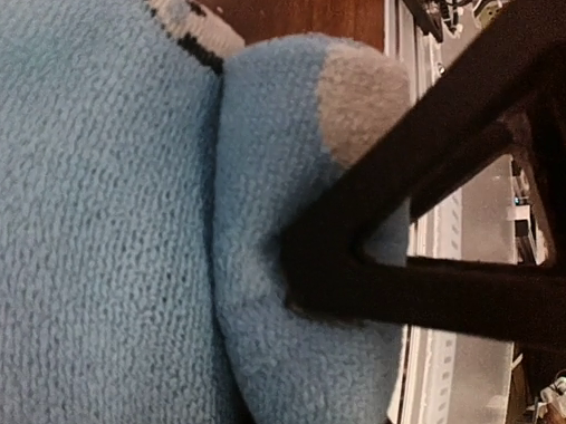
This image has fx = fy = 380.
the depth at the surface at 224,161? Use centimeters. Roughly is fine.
7cm
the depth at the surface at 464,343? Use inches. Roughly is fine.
10in
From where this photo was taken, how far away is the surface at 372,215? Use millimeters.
61mm
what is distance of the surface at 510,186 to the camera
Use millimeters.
543mm
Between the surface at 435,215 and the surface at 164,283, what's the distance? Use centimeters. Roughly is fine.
18cm
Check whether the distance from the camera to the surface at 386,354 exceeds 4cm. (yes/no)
yes
